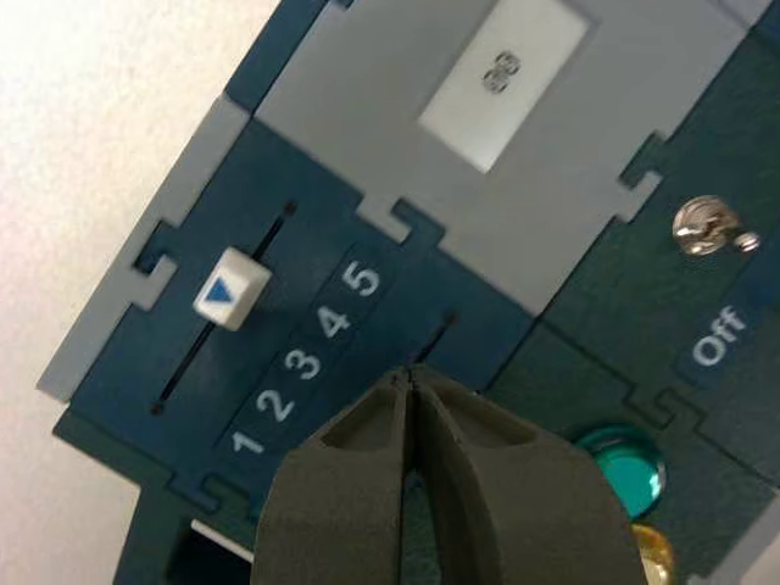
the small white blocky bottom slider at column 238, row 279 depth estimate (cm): 13.4
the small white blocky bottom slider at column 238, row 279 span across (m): 0.014
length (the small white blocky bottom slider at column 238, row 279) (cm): 1.9
